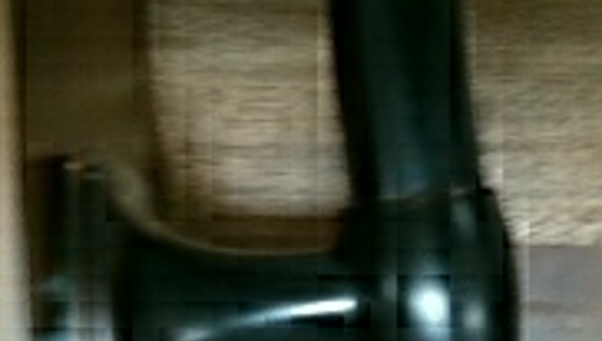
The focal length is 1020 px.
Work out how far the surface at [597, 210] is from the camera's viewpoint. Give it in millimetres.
~213 mm.
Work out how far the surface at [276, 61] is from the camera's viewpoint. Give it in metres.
~0.217 m.
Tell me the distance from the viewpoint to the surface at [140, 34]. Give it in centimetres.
~21.6 cm.
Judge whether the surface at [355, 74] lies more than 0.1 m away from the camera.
Yes.
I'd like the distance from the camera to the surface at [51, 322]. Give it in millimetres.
~132 mm.
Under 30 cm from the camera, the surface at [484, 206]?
Yes.
